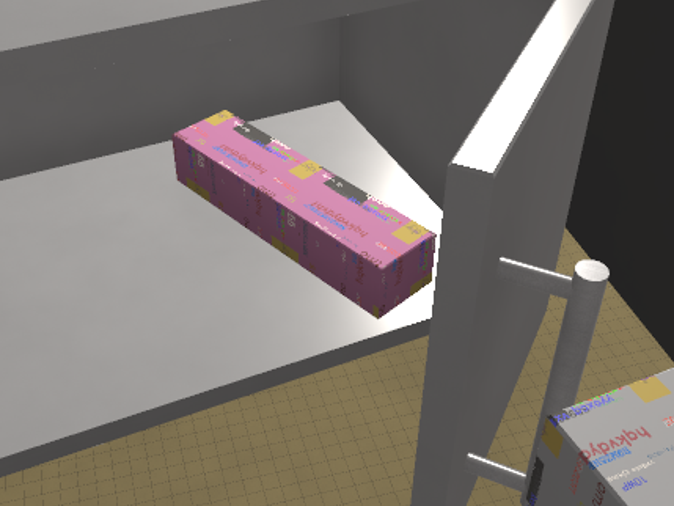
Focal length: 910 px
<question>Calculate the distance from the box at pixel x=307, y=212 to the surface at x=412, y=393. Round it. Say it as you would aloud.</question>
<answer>twelve centimetres</answer>
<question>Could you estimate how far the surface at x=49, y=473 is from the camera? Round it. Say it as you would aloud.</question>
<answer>forty-five centimetres</answer>
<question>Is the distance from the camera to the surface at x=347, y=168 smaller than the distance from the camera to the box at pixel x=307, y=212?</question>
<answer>no</answer>
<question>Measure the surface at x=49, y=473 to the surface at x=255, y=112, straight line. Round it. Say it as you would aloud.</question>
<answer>thirty-two centimetres</answer>
